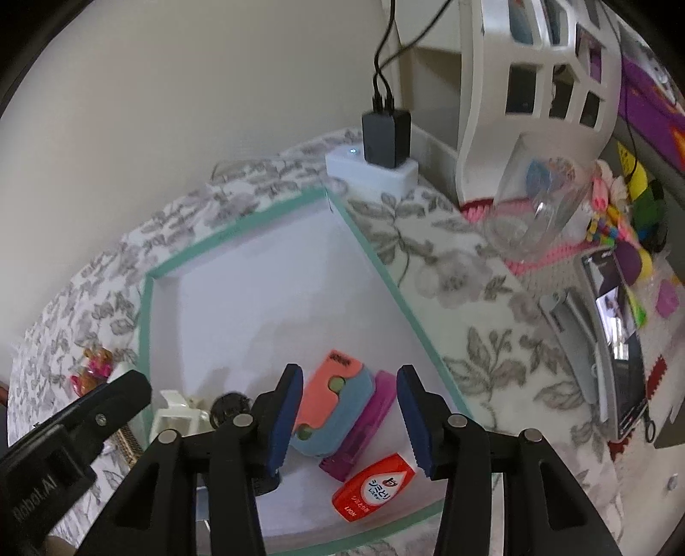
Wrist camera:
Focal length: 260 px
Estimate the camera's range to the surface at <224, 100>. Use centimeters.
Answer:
31 cm
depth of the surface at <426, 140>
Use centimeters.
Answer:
36 cm
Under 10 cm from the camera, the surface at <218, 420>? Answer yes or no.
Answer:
No
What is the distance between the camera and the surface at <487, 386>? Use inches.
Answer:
7 in
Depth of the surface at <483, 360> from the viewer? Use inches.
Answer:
7 in
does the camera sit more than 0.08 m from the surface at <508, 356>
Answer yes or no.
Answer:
Yes
